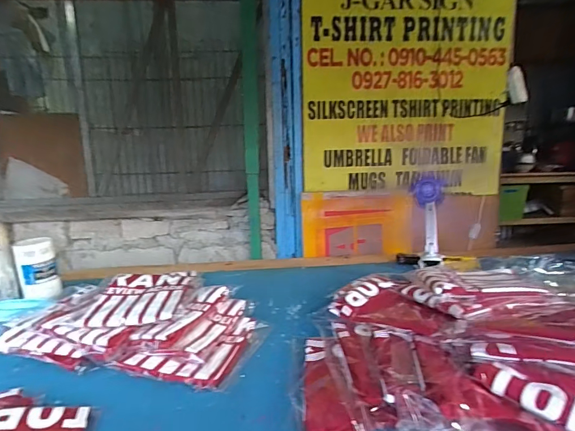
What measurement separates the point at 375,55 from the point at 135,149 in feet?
3.270

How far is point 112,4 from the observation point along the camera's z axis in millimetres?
1386

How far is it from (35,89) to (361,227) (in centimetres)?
137.4

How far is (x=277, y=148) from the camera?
1.481 metres

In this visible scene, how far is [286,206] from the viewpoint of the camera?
1519 millimetres

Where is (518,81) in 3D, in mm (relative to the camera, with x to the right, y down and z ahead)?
(742, -430, 1201)

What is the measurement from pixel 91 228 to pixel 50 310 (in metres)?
0.659

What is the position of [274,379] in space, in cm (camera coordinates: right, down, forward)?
(-2.3, 29.8, 67.9)

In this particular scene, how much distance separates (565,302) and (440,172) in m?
0.844

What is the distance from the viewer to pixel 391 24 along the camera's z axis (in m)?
1.384

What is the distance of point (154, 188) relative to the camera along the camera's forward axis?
1527mm

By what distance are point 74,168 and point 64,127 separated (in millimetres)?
166

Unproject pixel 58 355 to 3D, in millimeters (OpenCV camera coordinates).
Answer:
(-441, 270, 722)

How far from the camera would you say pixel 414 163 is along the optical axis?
1.490 meters

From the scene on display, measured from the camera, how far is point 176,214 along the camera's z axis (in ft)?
4.869

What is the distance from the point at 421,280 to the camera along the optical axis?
878mm

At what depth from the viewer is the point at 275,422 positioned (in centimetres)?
57.6

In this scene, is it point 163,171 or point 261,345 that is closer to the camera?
point 261,345

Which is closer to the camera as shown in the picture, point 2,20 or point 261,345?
point 261,345

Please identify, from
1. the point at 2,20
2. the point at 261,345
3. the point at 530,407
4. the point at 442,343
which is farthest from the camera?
the point at 2,20

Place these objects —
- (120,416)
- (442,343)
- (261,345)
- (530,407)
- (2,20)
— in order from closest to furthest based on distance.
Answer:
1. (530,407)
2. (120,416)
3. (442,343)
4. (261,345)
5. (2,20)

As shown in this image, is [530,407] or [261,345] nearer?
[530,407]

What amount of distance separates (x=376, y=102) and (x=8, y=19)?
4.558ft
